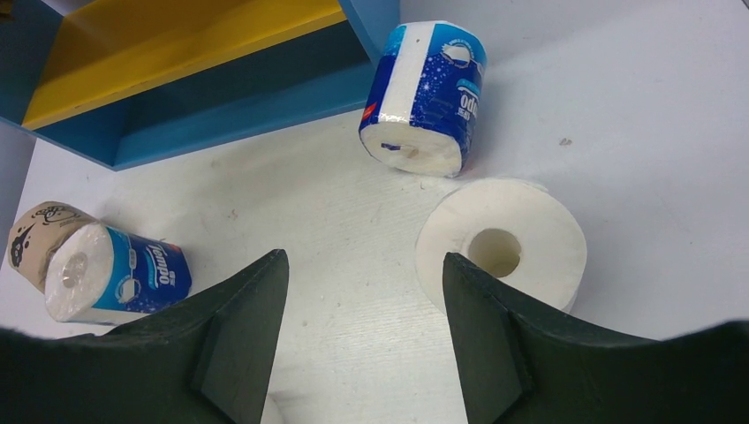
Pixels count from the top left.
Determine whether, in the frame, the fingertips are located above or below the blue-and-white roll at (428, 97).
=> Below
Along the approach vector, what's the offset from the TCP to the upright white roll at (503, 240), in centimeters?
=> 7.9
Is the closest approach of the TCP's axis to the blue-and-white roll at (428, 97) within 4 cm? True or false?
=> False
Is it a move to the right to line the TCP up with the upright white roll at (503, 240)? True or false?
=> True
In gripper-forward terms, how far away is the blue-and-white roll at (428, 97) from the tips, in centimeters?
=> 20.0
